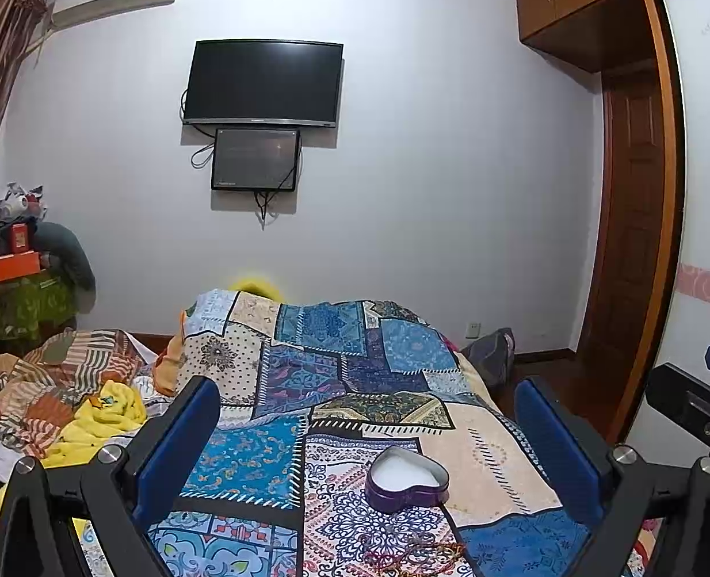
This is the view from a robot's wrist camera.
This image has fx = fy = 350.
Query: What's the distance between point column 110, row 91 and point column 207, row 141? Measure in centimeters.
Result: 68.3 centimeters.
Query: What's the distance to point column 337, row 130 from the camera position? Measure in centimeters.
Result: 157.5 centimeters.
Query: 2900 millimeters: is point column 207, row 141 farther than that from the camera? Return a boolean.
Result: False
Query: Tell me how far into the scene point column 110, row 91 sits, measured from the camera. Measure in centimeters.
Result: 129.6 centimeters.
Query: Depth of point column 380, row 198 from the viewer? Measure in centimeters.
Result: 169.0 centimeters.
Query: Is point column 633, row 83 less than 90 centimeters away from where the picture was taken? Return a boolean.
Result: False
